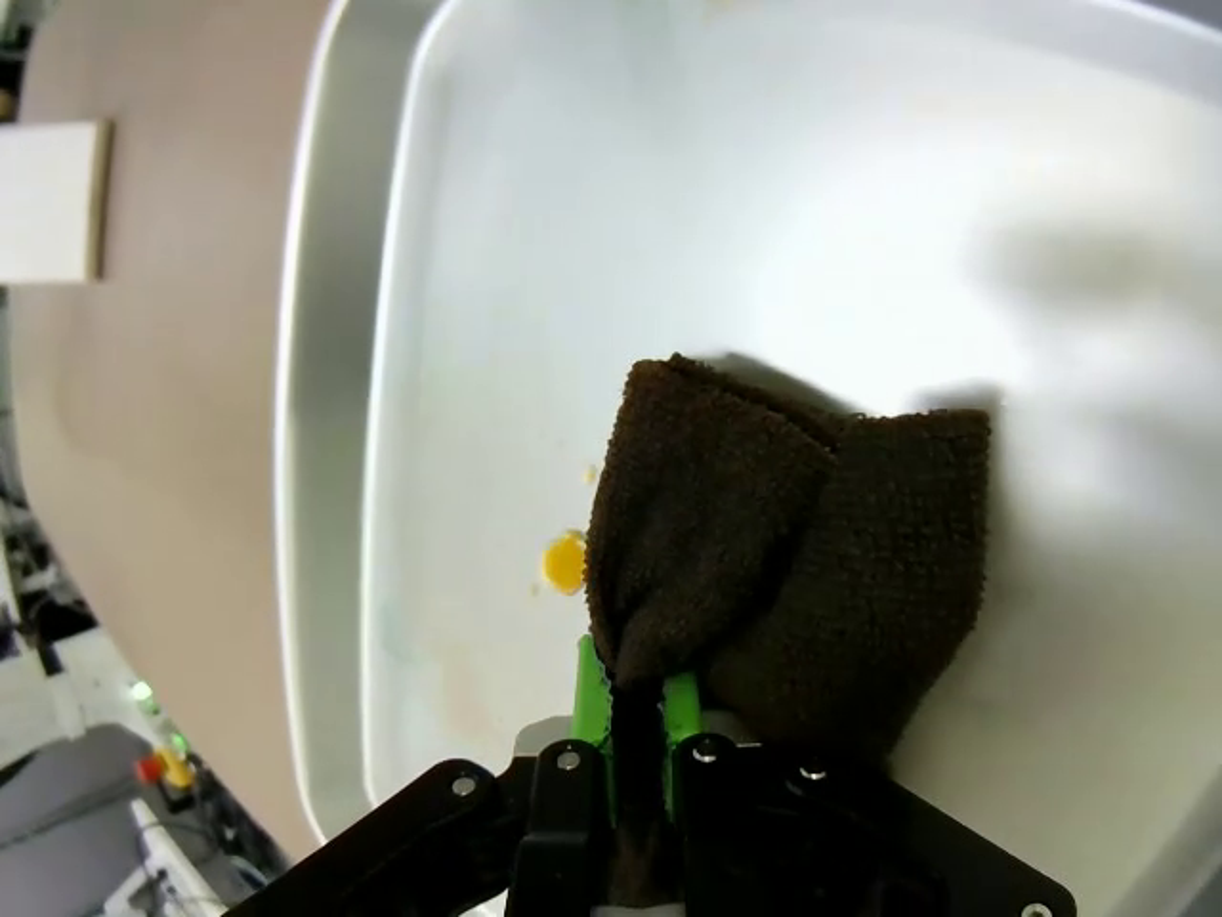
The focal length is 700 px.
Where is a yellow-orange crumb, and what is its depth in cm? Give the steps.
Pixel: (564, 558)
Edges: (564, 533), (564, 595)
Size in pixels = 595 - 533 = 62 px
True size ≈ 1.7 cm
Depth = focal length × true size / size in pixels = 700 × 1.7 / 62 = 19.2 cm
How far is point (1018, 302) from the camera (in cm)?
11.0
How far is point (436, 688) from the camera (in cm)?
22.1
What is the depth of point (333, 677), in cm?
23.2
